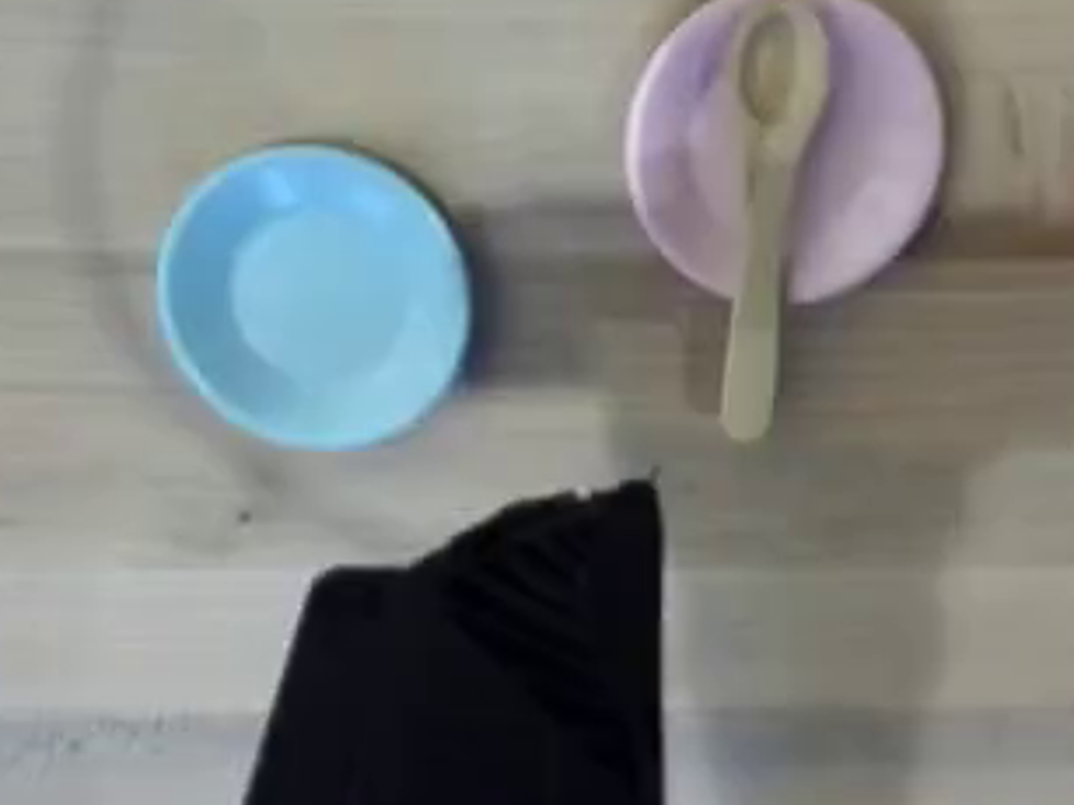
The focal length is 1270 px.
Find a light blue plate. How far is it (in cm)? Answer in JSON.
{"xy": [313, 302], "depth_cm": 33.0}
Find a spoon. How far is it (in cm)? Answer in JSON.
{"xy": [771, 78], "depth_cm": 30.5}
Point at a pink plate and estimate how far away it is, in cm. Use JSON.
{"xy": [879, 134], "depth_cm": 31.8}
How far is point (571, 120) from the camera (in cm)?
32.2
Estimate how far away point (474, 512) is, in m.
0.357
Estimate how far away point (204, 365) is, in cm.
32.8
